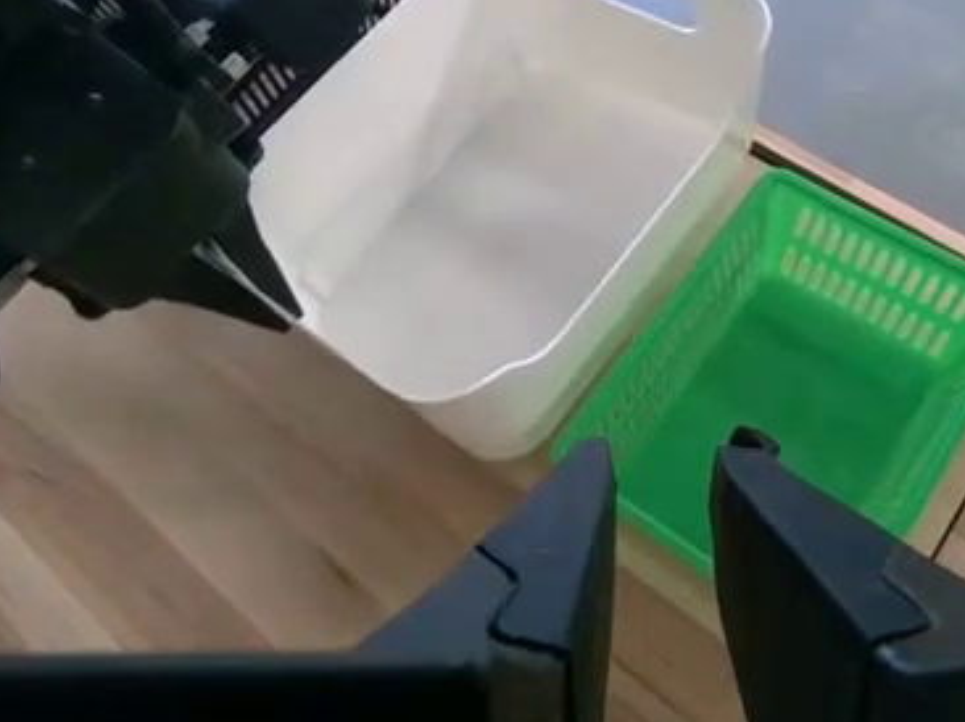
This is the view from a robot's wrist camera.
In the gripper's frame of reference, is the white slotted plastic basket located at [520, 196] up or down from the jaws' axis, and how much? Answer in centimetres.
Down by 4 cm
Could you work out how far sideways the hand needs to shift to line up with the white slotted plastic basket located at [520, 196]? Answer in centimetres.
Left by 4 cm
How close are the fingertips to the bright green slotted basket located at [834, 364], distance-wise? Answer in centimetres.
About 30 cm
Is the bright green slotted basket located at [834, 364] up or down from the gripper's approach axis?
Down
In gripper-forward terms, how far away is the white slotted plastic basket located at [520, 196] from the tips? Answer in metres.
About 0.34 m
